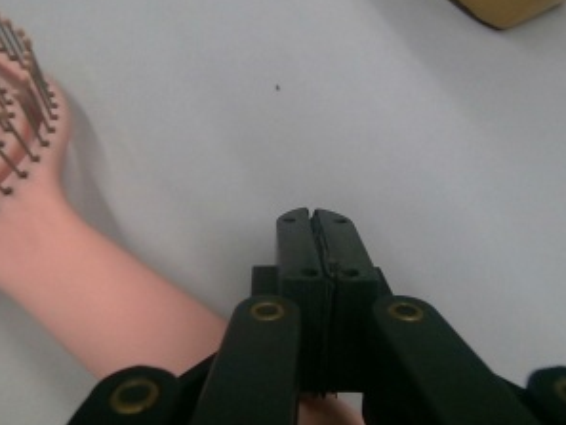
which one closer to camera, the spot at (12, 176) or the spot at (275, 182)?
The spot at (12, 176) is closer to the camera.

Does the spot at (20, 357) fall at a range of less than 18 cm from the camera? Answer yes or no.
yes

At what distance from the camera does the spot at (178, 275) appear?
It's 10.5 cm away.

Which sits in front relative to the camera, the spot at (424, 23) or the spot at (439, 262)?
The spot at (439, 262), I think.

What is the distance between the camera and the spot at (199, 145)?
Its depth is about 12.0 cm.

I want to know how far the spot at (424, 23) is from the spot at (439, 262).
roughly 9.3 cm

